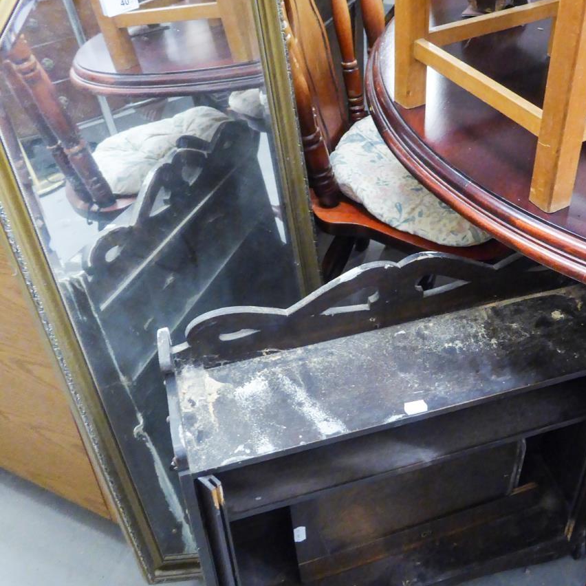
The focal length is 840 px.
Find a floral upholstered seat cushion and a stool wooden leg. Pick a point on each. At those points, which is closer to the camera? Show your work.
Floral upholstered seat cushion: at (396, 189), depth ≈ 149.2 cm
Stool wooden leg: at (575, 50), depth ≈ 93.3 cm
Compare the depths: 93.3 < 149.2
Answer: stool wooden leg
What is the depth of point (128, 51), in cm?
125.4
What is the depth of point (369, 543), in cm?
141.4
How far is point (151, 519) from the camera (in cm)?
139.1
